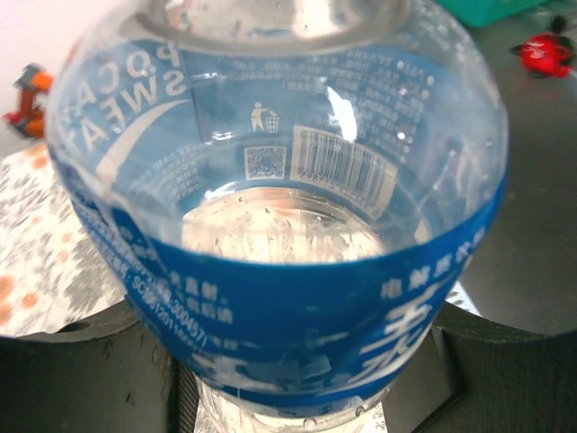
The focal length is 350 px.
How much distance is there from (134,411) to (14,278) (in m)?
0.539

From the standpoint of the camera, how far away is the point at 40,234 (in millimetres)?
517

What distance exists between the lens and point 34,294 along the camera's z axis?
46.9cm

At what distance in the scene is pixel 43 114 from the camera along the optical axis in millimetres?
647

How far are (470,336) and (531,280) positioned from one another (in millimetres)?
419

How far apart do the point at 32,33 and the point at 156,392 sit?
666mm

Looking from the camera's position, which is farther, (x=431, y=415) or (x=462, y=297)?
(x=462, y=297)

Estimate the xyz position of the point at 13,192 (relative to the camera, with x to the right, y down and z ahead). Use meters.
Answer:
(-0.440, -0.040, 0.565)

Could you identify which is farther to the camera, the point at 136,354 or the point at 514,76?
the point at 514,76

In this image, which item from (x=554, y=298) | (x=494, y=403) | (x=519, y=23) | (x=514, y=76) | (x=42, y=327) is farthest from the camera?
(x=519, y=23)

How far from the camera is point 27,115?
638 millimetres

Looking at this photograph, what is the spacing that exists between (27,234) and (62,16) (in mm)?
336

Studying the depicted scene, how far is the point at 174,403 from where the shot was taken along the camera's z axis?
94mm

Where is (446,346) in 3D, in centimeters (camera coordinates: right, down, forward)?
(2.9, 2.3, 6.3)

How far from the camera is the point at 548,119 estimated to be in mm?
505

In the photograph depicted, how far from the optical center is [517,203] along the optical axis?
0.448m

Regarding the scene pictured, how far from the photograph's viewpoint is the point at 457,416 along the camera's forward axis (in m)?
0.064

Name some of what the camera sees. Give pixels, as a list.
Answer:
- blue label [297, 299]
